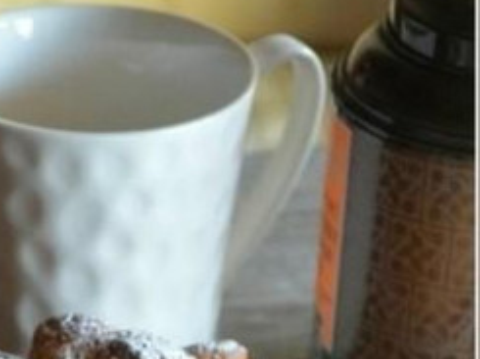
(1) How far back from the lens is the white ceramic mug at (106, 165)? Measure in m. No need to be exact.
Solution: approximately 0.73 m
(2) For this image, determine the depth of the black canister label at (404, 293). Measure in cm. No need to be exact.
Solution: approximately 76 cm
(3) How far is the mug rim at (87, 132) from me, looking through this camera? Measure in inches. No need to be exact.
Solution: approximately 31 in
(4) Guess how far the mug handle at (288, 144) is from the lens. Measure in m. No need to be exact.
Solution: approximately 0.79 m
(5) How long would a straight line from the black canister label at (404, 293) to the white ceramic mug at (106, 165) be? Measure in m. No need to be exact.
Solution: approximately 0.10 m
